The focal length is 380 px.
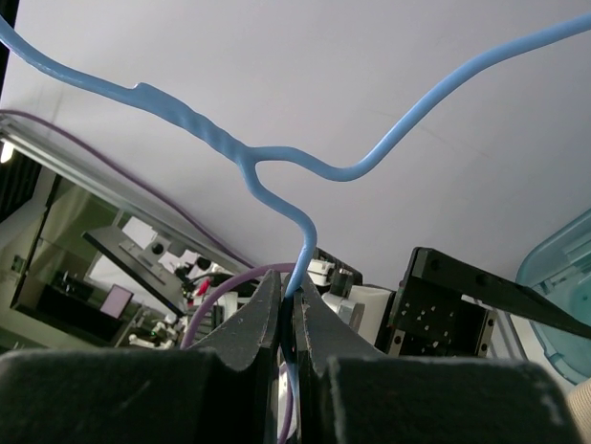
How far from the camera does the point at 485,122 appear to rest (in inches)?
20.98

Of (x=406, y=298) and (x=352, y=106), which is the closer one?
(x=406, y=298)

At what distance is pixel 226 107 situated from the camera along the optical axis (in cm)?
58.3

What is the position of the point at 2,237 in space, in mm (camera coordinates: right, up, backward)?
(-2926, -157, -3718)

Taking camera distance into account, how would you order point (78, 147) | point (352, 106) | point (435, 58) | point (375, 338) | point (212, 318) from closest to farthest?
point (375, 338)
point (435, 58)
point (352, 106)
point (78, 147)
point (212, 318)

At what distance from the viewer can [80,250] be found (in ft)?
14.189

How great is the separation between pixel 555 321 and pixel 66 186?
4.765 meters

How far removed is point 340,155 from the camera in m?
0.605

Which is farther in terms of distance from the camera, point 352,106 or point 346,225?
point 346,225

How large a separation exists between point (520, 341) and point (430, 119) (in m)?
0.409

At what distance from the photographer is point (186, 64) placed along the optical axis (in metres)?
0.549

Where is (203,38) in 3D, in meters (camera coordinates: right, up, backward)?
(-0.129, 0.257, -0.523)

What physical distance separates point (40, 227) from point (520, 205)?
4.866m

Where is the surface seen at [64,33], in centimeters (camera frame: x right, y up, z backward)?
(-33.7, 27.6, -54.4)

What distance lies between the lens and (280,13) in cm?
49.1

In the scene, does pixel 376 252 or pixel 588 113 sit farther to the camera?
pixel 376 252

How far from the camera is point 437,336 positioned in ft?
0.860

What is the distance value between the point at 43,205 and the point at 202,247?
4236 millimetres

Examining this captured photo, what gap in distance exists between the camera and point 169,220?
2.392 ft

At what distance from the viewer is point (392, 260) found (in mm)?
727

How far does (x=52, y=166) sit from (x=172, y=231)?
0.245 meters

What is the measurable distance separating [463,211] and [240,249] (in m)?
0.427

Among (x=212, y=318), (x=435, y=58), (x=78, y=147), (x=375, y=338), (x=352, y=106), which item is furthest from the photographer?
(x=212, y=318)
